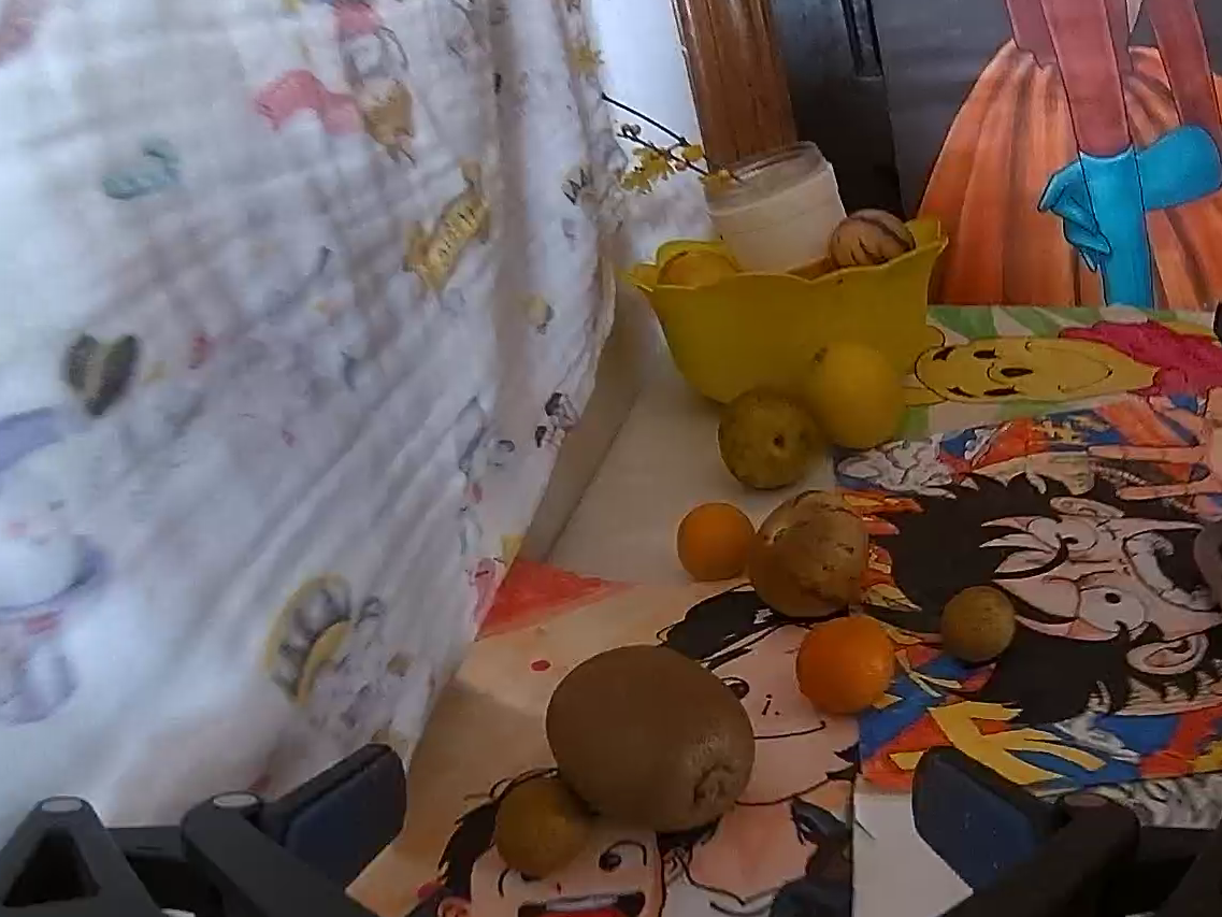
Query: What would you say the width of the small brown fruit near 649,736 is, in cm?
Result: 5.8
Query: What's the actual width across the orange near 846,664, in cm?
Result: 3.2
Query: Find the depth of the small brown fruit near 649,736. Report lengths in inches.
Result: 8.1
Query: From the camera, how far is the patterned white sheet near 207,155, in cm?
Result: 12.7
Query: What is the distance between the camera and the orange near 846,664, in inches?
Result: 9.7
